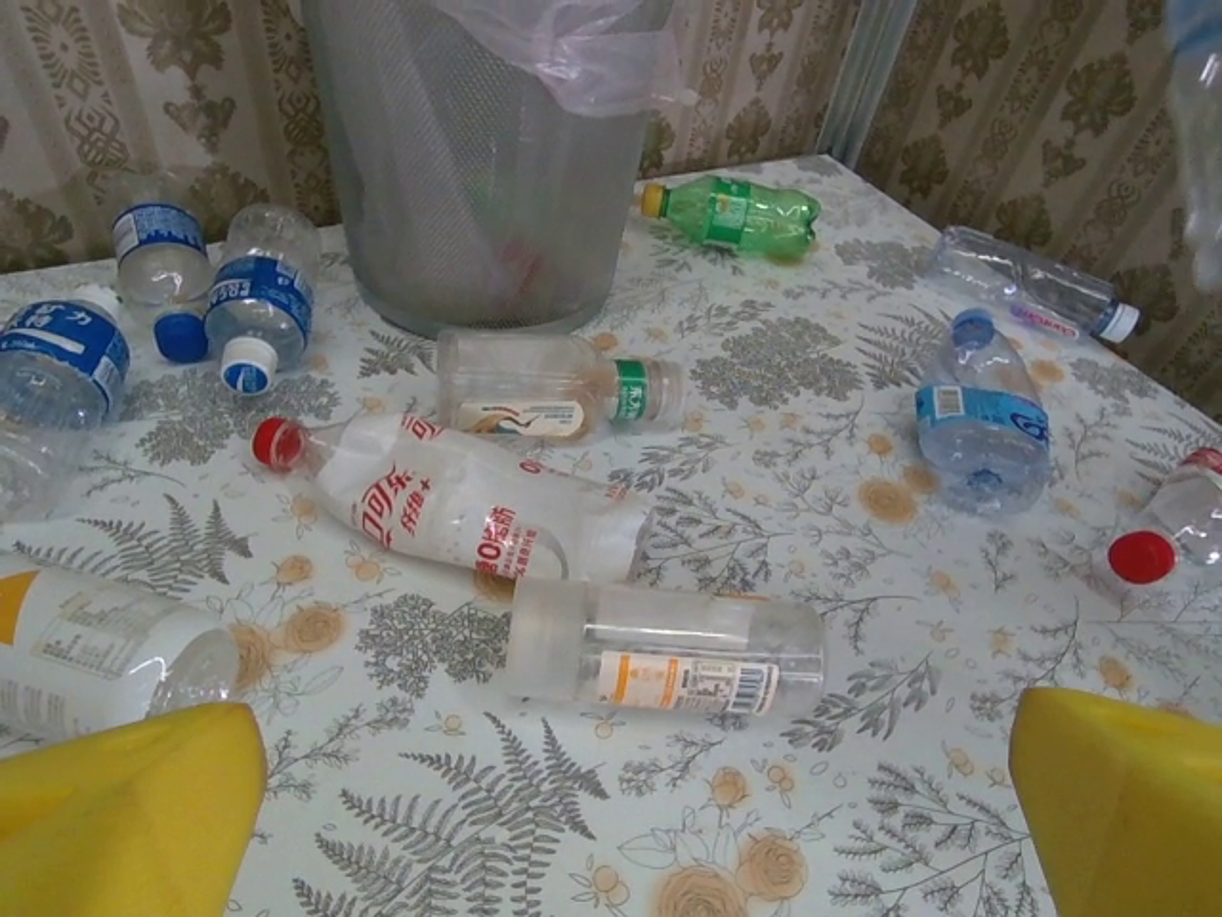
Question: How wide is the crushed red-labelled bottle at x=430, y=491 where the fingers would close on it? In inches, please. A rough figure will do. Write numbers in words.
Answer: Three inches

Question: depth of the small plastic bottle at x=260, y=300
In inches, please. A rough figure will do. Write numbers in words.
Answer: Eighteen inches

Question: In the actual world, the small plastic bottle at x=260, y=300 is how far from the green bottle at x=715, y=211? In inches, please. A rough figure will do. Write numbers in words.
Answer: Fifteen inches

